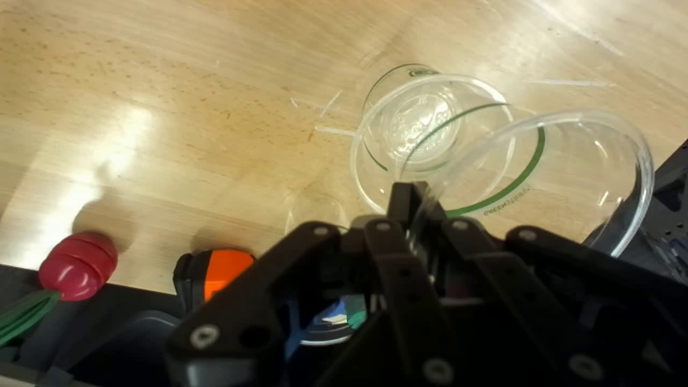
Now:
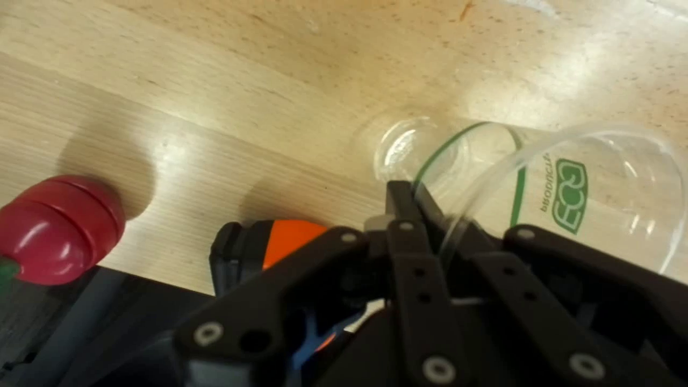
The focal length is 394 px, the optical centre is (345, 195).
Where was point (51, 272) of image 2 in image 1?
[78, 294]
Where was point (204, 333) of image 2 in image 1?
on the gripper
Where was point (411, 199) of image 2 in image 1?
on the gripper
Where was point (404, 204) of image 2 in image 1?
on the gripper
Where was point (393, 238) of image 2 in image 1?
on the gripper
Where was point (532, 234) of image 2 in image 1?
on the gripper
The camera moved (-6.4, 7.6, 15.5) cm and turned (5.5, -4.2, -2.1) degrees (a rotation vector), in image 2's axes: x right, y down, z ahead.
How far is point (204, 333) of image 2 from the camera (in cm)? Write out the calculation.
Match in image 1: it moves with the camera, so can't triangulate
Depth by eye ≈ 8.1 cm
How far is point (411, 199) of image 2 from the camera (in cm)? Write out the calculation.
Match in image 1: it moves with the camera, so can't triangulate
Depth by eye ≈ 15.0 cm
